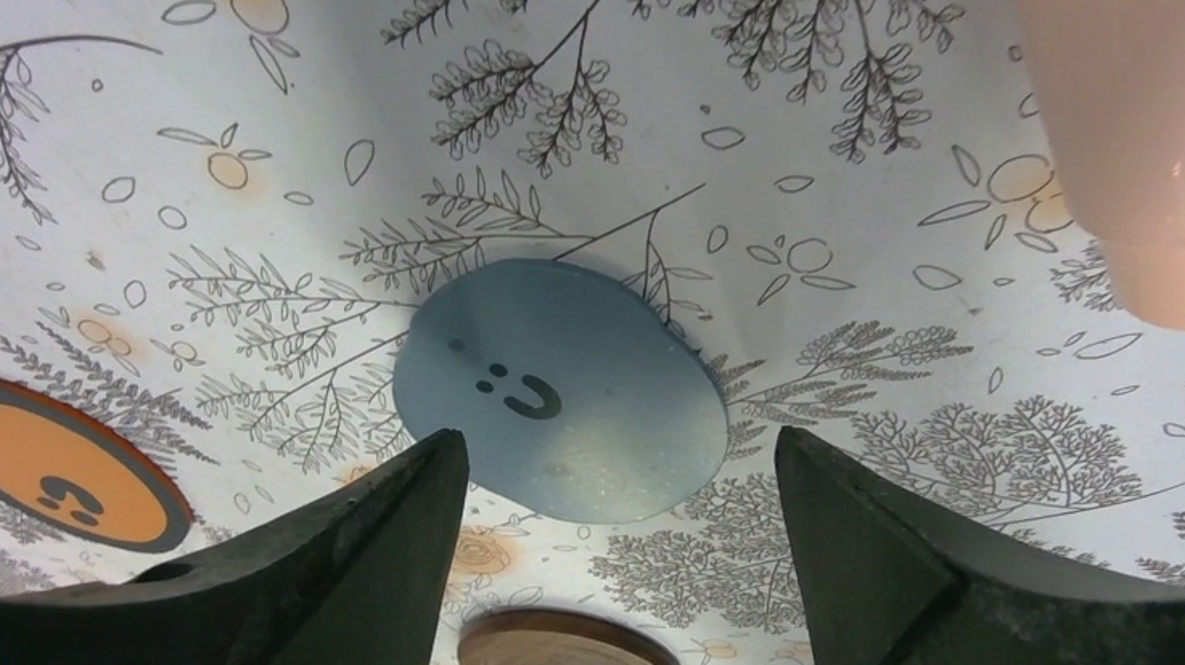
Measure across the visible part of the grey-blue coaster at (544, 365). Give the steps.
Real size ≈ 8.3 cm
Opposite edges: (415, 316), (717, 467)
Size in the image = √((717 − 415)² + (467 − 316)²) = 338 px
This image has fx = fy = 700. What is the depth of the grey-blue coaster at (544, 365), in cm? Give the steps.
Distance = focal length × real size / size in the image = 700 × 8.3 / 338 = 17.2 cm
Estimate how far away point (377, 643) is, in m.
0.10
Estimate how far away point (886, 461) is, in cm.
16.8
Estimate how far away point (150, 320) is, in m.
0.17
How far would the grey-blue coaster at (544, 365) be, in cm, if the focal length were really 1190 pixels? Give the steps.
Distance = focal length × real size / size in the image = 1190 × 8.3 / 338 = 29.2 cm
